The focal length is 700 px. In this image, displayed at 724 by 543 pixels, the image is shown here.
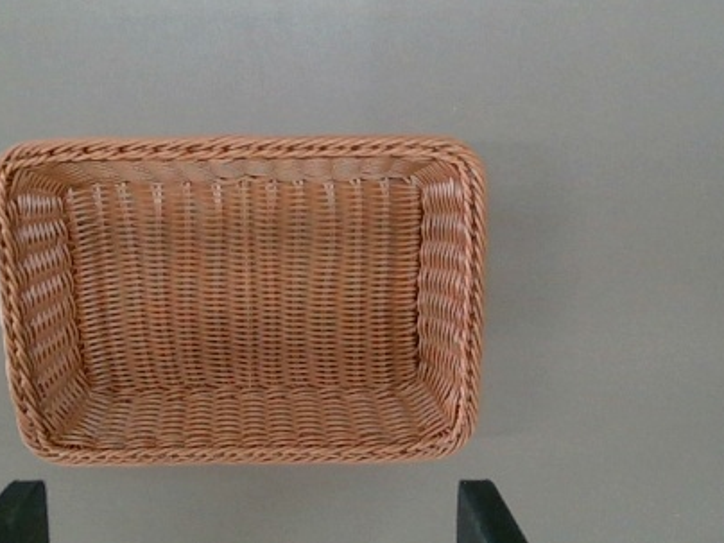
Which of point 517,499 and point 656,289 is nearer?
point 656,289

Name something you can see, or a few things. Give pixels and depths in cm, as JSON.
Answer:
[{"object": "brown basket", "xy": [42, 318], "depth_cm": 49.8}]

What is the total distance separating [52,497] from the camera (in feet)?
1.896

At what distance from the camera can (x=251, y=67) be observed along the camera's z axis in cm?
50.2

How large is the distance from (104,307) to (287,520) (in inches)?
9.54

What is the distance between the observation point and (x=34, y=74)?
486 millimetres

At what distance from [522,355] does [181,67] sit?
0.355m

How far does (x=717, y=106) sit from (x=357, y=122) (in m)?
0.276

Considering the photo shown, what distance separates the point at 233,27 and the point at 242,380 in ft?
0.909

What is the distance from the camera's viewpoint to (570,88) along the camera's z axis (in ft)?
1.746

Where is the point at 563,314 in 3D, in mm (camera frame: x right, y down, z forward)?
(161, 34, 581)

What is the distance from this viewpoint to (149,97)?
0.500 metres

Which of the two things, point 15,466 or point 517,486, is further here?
point 517,486

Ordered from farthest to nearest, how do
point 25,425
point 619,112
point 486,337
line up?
point 486,337 > point 619,112 > point 25,425

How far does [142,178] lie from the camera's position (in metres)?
0.504

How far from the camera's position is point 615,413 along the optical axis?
611mm

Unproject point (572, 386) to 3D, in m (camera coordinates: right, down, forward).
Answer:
(0.173, 0.094, 0.600)

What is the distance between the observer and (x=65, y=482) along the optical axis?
1.891 feet
